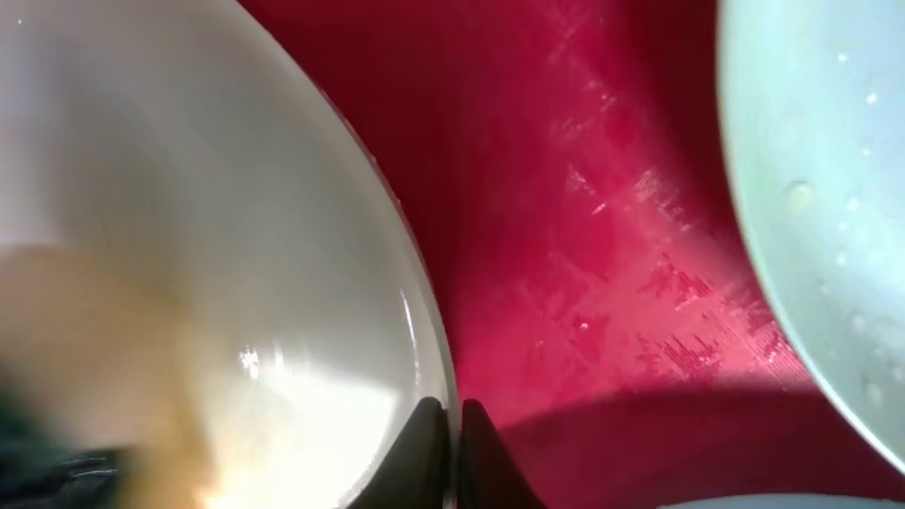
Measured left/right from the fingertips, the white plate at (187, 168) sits 6 centimeters left.
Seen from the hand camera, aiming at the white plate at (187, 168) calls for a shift up.
